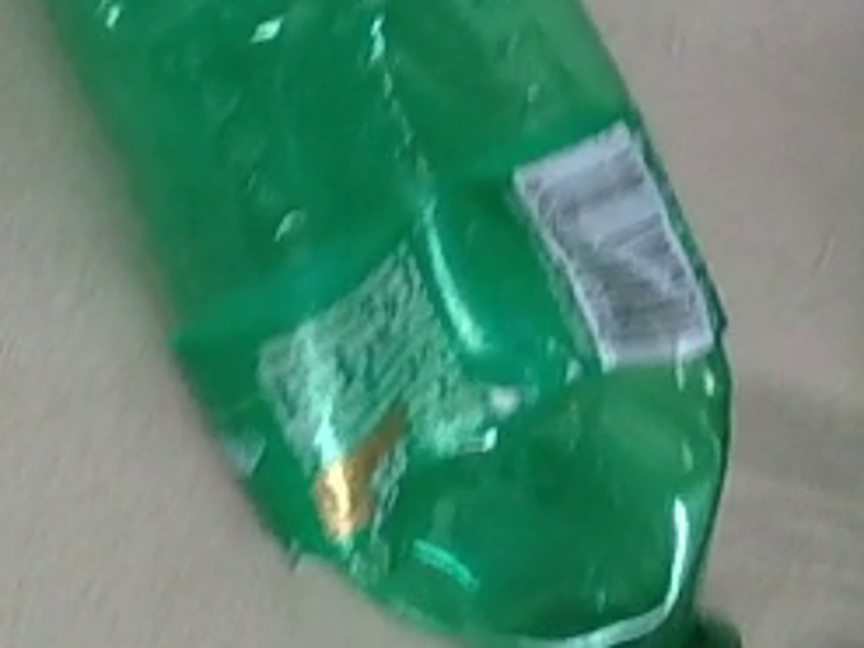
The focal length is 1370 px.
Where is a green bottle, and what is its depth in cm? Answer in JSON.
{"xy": [442, 302], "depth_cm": 16.9}
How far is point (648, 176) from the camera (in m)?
0.171
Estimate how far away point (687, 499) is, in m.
0.179
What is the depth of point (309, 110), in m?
0.162
